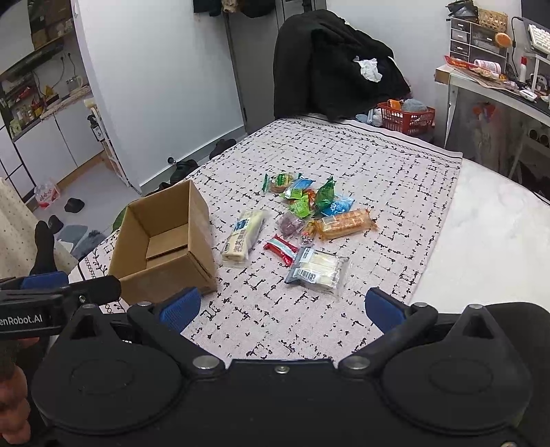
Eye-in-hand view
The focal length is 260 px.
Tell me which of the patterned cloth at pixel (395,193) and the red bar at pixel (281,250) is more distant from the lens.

In terms of distance to the camera, between the patterned cloth at pixel (395,193) and the red bar at pixel (281,250) the larger belongs to the patterned cloth.

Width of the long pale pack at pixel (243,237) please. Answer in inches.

The long pale pack at pixel (243,237) is approximately 1.9 in in width.

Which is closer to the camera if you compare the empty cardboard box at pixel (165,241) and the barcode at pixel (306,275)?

For the empty cardboard box at pixel (165,241) versus the barcode at pixel (306,275), closer to the camera is the barcode.

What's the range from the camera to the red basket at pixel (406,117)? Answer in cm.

The red basket at pixel (406,117) has a depth from the camera of 63.1 cm.

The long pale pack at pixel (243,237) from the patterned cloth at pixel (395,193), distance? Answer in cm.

The distance separating the long pale pack at pixel (243,237) and the patterned cloth at pixel (395,193) is roughly 31.0 cm.

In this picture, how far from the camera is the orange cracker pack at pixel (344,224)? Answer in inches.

The distance from the camera to the orange cracker pack at pixel (344,224) is 16.0 in.

